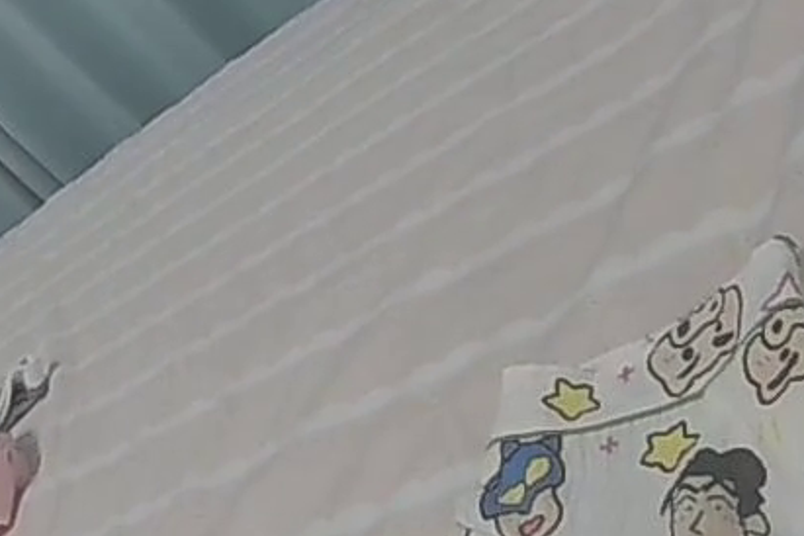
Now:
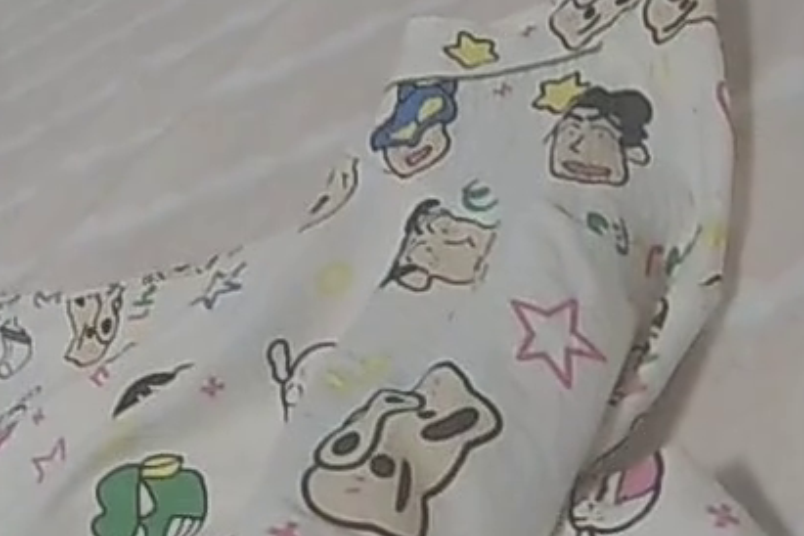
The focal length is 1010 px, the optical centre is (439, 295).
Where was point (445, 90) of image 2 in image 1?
[550, 448]
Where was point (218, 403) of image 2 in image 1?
out of view
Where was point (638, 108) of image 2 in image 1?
[752, 470]
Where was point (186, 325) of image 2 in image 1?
out of view
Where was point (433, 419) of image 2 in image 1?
out of view
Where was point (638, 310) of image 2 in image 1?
out of view
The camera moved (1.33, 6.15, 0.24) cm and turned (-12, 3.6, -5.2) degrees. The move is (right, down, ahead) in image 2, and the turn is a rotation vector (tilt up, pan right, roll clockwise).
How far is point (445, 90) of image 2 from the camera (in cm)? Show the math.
Same point in image 1: (550, 448)
Lens distortion: small
Corrected for the turn = (550, 448) rotated by (12, -3.6, 5.2) degrees = (481, 242)
Disparity in y = 242 - 90 = 152 px
Pixels from centre = 242 - 295 = -53 px
Depth = (focal length * move down - pixels from centre * move ahead) / disparity = (1010 * 6.15 - (-53) * 0.24) / 152 = (6211.5 - (-12.72)) / 152 = 6224.22 / 152 = 40.9 cm
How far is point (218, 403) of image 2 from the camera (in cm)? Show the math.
Same point in image 1: out of view, so can't triangulate
Depth by eye: about 36.6 cm
